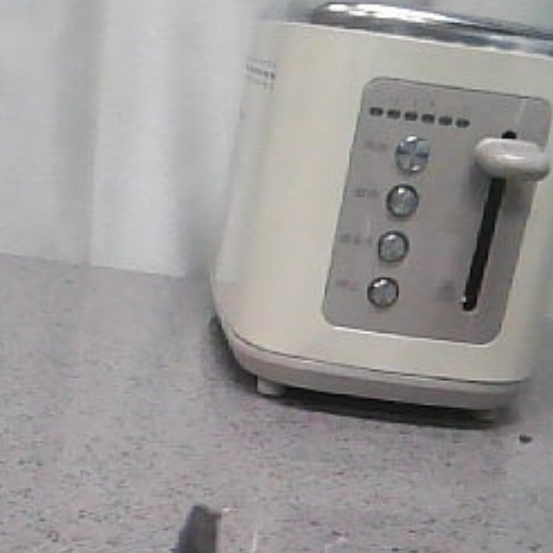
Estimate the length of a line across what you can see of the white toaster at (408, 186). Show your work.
Actual size ≈ 16.6 cm
Opposite edges: (374, 397), (436, 14)
Size in the image = √((436 - 374)² + (397 - 14)²) = 388 px
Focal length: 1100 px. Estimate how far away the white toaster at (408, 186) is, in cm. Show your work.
Depth = focal length · actual size / size in the image = 1100 · 16.6 / 388 = 47.1 cm
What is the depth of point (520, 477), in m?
0.476
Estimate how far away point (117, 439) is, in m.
0.456
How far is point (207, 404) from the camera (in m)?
0.516
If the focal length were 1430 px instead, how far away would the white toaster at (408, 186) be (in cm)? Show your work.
Depth = focal length · actual size / size in the image = 1430 · 16.6 / 388 = 61.2 cm
